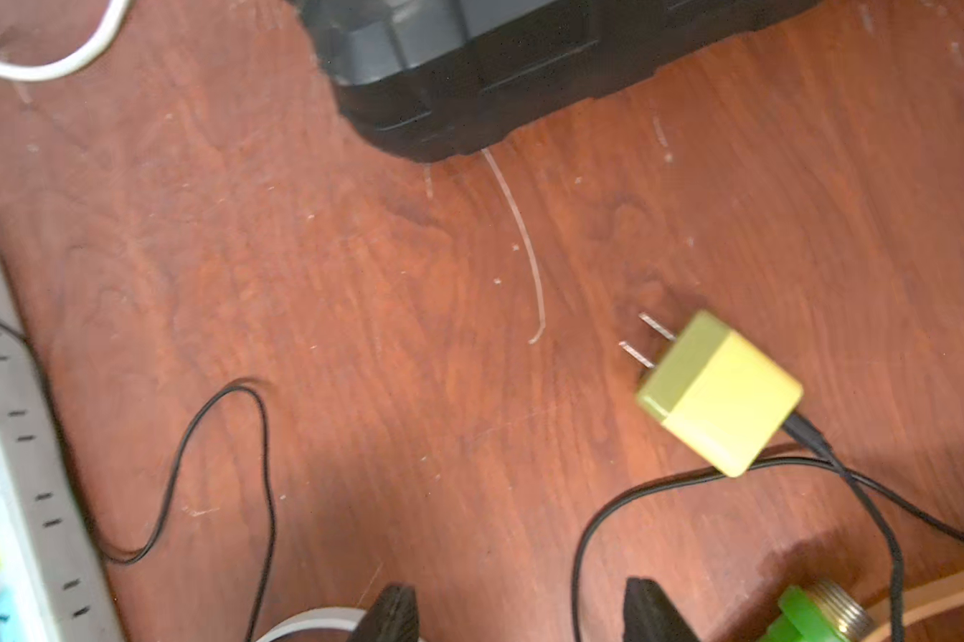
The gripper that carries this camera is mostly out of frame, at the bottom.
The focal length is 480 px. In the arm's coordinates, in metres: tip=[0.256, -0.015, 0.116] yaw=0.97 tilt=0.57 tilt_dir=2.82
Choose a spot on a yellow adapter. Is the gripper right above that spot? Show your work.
Yellow adapter: pixel (724, 393)
Spot straight below the gripper: (578, 497)
Error right in the picture ≈ 0.051 m
Error up in the picture ≈ 0.041 m
Picture right, in the arm's axes = (cos(yaw), sin(yaw)) = (cos(0.97), sin(0.97)) = (0.565, 0.825)
Picture up, in the arm's axes = (-sin(yaw), cos(yaw)) = (-0.825, 0.565)
Move = error right × picture right + error up × picture up = 0.051 × (0.565, 0.825) + 0.041 × (-0.825, 0.565) = (-0.005, 0.065) m
Goal = tip + move = (0.256, -0.015) + (-0.005, 0.065) = (0.251, 0.050) m
Length of the move = √((-0.005)² + 0.065²) = 0.065 m
Lined up (within 0.02 m)? 0.065 ≥ 0.02, so no
